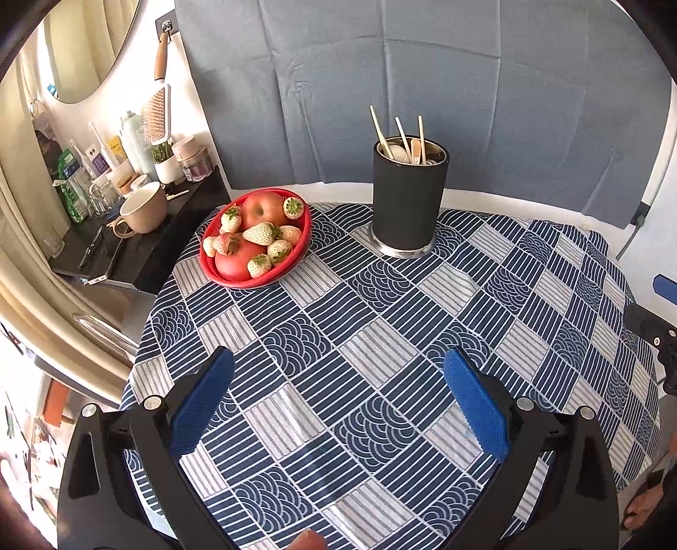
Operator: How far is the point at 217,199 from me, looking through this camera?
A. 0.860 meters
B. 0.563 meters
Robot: B
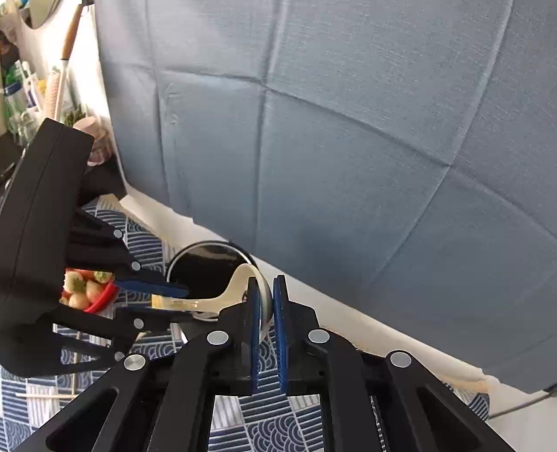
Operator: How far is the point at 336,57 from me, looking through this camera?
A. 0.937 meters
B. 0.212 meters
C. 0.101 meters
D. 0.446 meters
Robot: B
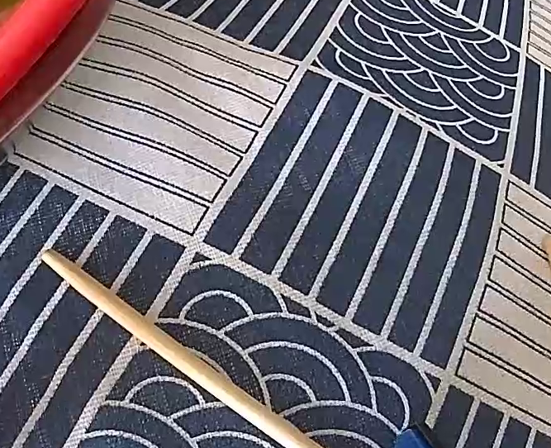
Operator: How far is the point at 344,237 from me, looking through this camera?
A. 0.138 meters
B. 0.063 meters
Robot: A
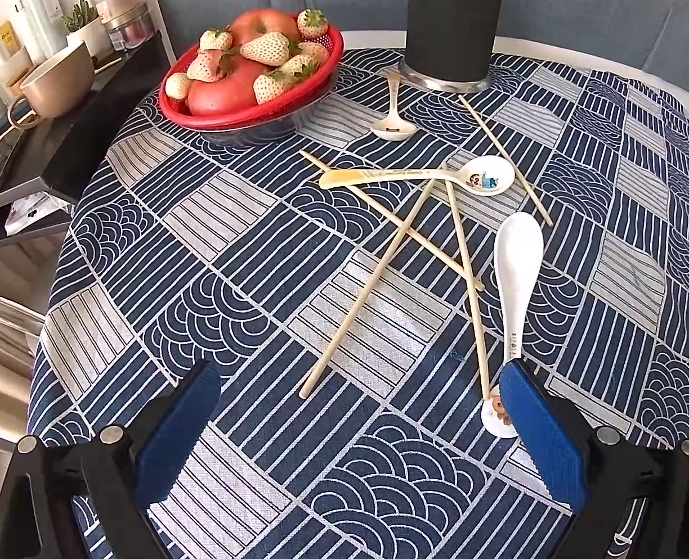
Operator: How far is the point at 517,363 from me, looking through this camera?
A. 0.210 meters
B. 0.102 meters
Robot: B
